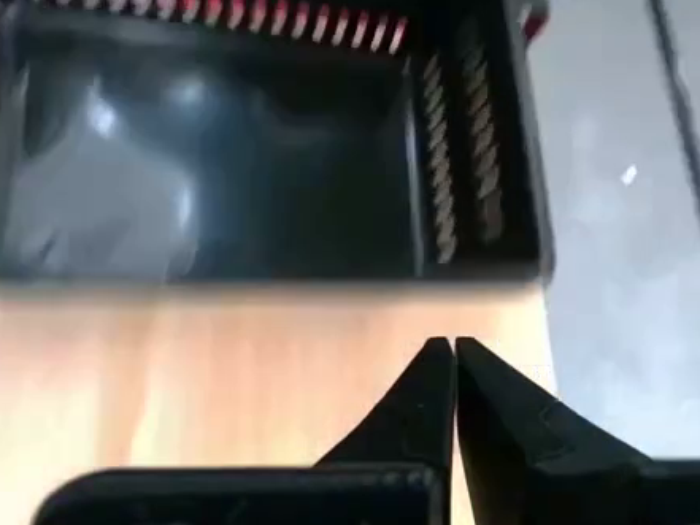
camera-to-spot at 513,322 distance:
336 millimetres
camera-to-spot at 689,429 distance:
1242 millimetres
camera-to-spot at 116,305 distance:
291 millimetres
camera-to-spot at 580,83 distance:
1454 millimetres
